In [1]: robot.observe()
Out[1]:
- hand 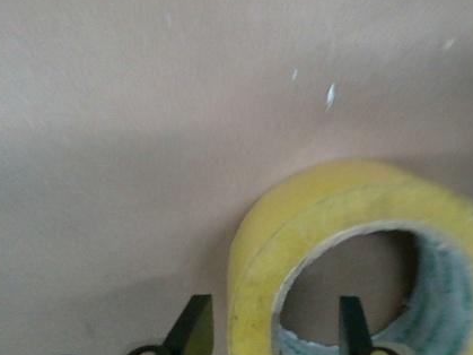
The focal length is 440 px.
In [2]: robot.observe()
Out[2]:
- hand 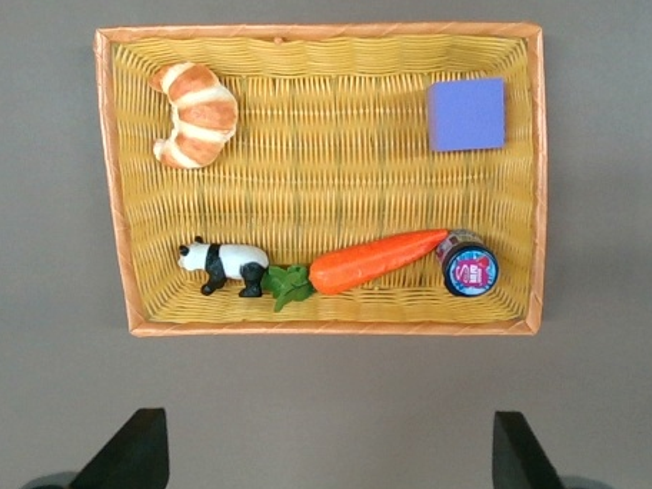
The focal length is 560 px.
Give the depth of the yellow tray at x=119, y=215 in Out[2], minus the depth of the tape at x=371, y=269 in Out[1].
31.8 cm

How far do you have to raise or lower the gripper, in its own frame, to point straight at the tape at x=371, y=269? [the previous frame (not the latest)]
up by 1.6 cm

